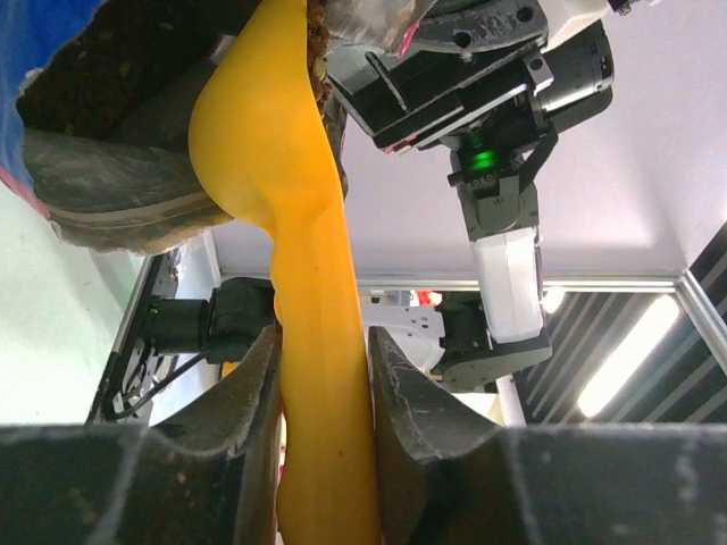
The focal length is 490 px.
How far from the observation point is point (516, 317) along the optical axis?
510 millimetres

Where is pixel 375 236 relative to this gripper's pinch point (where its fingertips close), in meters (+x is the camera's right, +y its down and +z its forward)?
(0.030, -0.082, 0.731)

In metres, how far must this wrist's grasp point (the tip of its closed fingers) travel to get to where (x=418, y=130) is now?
0.15

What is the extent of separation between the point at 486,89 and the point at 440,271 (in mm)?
704

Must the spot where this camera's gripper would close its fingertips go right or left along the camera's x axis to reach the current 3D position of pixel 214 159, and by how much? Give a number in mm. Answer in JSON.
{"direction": "left", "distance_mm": 36}

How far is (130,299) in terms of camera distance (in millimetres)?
509

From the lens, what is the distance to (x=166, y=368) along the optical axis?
57.8cm

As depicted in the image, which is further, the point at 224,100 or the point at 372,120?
the point at 372,120

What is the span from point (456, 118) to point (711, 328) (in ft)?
2.92

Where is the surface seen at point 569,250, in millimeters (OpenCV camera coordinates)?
(384, -41, 929)

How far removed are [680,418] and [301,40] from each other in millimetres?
2866

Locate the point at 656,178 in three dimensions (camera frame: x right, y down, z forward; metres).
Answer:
(0.479, -0.154, 0.819)

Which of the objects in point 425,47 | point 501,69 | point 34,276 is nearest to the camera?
point 425,47

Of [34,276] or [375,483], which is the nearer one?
[375,483]

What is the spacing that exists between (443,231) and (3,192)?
0.69 m

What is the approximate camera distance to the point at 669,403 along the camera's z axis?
2496mm

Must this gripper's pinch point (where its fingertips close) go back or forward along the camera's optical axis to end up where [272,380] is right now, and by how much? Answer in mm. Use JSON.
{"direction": "back", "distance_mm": 44}

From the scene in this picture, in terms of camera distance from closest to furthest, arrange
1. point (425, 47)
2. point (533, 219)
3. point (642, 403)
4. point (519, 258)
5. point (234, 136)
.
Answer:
point (234, 136) → point (425, 47) → point (533, 219) → point (519, 258) → point (642, 403)

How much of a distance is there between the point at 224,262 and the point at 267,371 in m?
0.82

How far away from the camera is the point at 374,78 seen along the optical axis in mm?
245

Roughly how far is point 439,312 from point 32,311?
0.41 metres

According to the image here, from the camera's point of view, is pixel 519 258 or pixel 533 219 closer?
pixel 533 219

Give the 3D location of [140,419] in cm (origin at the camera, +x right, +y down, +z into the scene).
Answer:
(-3.5, 2.3, 7.5)

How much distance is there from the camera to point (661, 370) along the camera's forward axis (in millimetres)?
2554

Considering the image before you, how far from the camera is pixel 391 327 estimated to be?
21.91 inches

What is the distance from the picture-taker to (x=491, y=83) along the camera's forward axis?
26.0 cm

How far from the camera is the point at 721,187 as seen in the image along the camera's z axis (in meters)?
0.84
